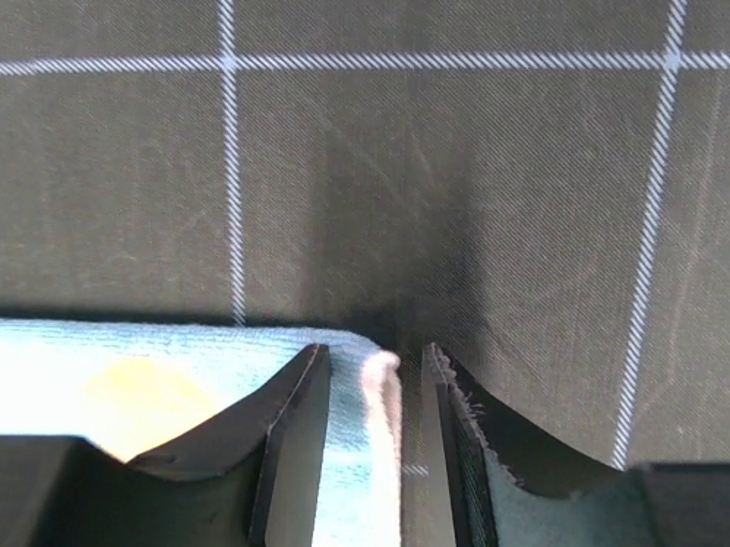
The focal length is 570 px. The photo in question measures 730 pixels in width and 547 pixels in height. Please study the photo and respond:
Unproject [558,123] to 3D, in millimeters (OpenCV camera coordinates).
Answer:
(45, -35, 134)

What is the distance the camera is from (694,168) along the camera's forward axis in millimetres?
131

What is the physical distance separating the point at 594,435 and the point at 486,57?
3.91 inches

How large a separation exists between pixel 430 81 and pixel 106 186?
0.300 feet

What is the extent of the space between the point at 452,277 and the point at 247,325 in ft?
0.190

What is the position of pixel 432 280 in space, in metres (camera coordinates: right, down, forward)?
(0.017, 0.002, 0.147)

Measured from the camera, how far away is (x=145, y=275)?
16.2 cm

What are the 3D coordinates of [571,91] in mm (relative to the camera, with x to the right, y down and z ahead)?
(48, -42, 132)

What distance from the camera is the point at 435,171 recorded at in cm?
14.2

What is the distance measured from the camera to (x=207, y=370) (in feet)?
0.523

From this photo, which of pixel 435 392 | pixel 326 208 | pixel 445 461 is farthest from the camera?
pixel 326 208

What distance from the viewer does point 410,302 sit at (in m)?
0.149

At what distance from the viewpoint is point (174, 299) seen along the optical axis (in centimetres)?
16.2

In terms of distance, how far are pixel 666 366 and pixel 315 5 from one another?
0.407ft

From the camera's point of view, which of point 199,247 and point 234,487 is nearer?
point 234,487

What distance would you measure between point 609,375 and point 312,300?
3.14 inches

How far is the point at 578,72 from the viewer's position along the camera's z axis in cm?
13.1

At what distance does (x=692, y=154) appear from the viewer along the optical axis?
13.0 centimetres

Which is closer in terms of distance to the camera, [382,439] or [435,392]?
[435,392]

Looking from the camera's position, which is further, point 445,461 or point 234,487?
point 445,461

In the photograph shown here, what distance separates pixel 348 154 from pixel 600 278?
7.0cm

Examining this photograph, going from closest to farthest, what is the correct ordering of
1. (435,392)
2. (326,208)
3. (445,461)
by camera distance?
1. (445,461)
2. (435,392)
3. (326,208)

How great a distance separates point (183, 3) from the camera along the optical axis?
0.145 metres
